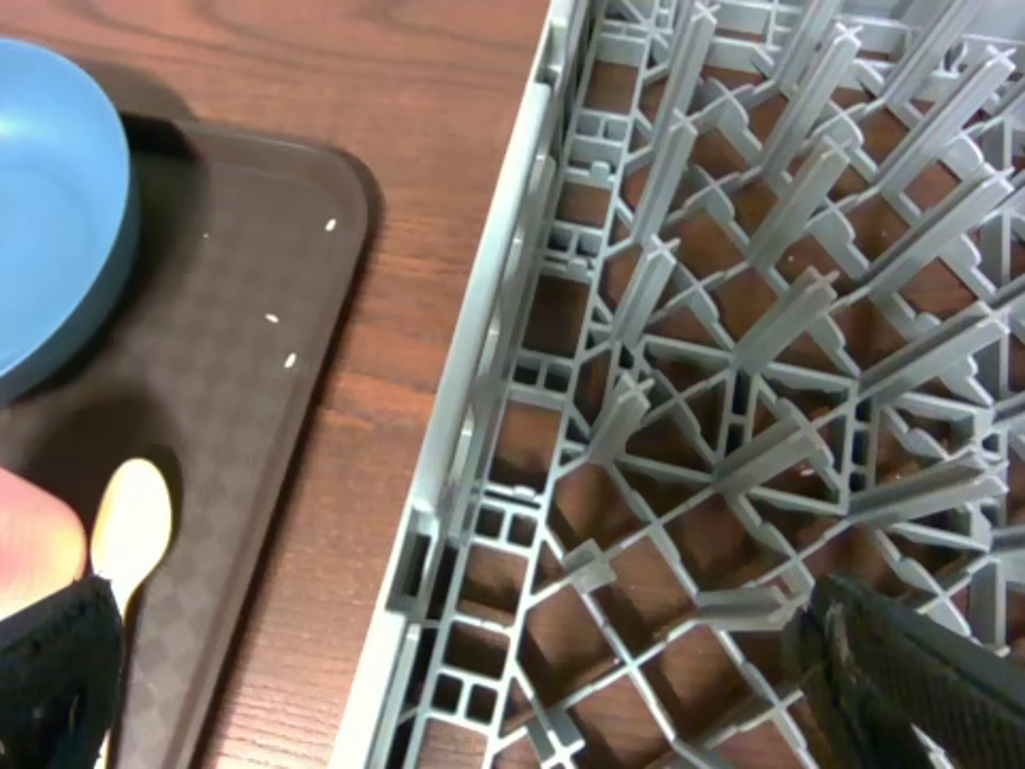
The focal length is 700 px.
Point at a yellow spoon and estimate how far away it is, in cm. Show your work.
Position in the image: (129, 541)
Edges: (95, 529), (165, 548)
Apparent span = √((165 − 95)² + (548 − 529)²) = 73 px
Real span ≈ 3.2 cm
Distance = focal length × real span ÷ apparent span = 700 × 3.2 ÷ 73 = 30.7 cm
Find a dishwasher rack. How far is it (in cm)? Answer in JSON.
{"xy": [789, 381], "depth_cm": 29.6}
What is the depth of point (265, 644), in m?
0.29
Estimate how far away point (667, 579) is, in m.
0.28
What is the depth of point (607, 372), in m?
0.30
